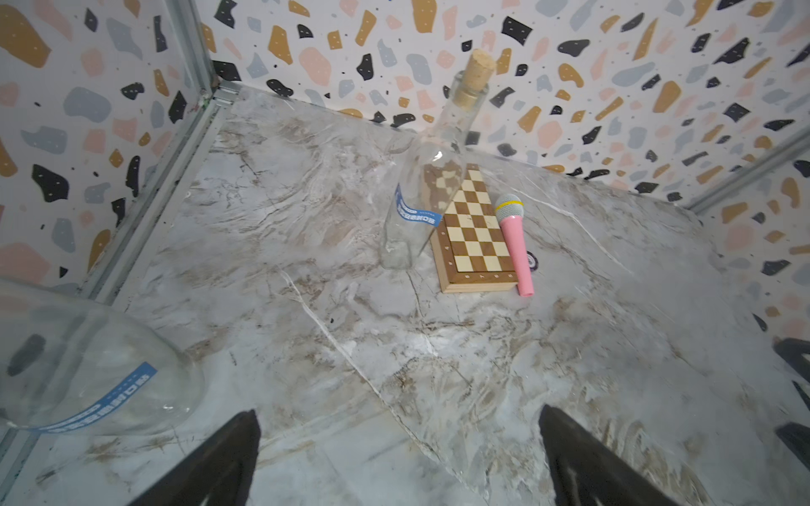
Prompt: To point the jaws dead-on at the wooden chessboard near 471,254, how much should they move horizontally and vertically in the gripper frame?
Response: You'd move 11.1cm to the right and 10.0cm down.

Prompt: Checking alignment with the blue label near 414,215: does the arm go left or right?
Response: Going by the photo, right.

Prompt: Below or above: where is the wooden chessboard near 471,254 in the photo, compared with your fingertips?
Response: The wooden chessboard near 471,254 appears above the fingertips in the photo.

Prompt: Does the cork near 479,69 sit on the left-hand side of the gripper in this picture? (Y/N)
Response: N.

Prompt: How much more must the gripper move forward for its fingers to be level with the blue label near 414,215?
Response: I'd say 24.6cm.

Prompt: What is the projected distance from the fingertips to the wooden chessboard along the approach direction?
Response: Roughly 33.9cm ahead of the tips.

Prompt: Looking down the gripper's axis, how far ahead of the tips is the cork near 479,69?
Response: About 19.0cm.

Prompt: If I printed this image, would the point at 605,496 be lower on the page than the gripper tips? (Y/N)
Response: Y.

